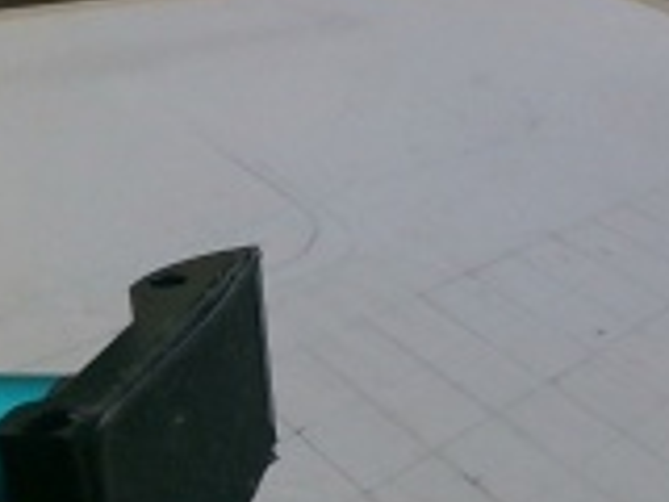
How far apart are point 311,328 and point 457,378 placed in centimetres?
4.1

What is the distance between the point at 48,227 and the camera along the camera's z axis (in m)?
0.278

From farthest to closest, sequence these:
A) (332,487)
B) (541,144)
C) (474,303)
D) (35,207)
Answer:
(541,144)
(35,207)
(474,303)
(332,487)

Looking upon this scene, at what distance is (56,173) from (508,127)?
0.542ft

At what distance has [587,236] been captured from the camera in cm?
28.7

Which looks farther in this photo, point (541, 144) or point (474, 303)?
point (541, 144)

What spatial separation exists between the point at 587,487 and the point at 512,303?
0.071 meters

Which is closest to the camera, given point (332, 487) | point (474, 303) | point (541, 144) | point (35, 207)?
point (332, 487)

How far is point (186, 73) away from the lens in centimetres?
38.7

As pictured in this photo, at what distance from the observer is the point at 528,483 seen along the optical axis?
0.193m

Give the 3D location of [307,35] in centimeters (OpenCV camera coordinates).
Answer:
(-1.1, -10.1, 43.9)

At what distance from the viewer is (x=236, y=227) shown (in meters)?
0.281

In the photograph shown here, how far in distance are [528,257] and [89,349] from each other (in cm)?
12.6

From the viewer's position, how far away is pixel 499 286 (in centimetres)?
26.0

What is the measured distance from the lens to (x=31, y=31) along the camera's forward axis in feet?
1.376

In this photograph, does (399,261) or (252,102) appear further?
(252,102)

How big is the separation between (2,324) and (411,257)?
0.108m

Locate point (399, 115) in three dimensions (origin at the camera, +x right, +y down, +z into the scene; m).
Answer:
(0.027, -0.054, 0.364)

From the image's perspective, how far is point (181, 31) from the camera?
0.429 m

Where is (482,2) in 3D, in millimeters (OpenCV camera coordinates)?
(85, -141, 510)

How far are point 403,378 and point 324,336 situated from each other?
0.025 meters

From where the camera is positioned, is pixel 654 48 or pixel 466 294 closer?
pixel 466 294

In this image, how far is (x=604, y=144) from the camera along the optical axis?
0.352 m
